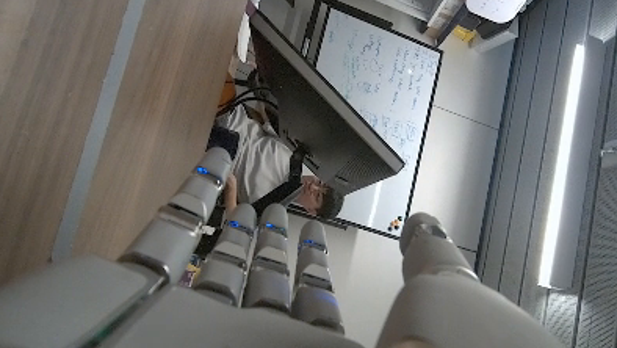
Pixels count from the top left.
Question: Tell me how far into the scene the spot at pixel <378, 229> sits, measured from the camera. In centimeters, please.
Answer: Roughly 205.3cm from the viewpoint.

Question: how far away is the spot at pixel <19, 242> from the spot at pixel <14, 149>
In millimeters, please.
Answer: About 45mm apart.

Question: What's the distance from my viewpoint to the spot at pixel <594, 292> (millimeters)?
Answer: About 1386mm.

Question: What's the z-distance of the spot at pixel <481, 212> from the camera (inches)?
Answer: 94.1in or so.

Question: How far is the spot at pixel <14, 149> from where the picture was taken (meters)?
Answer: Looks like 0.174m.

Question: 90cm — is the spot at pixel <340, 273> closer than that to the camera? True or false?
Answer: false

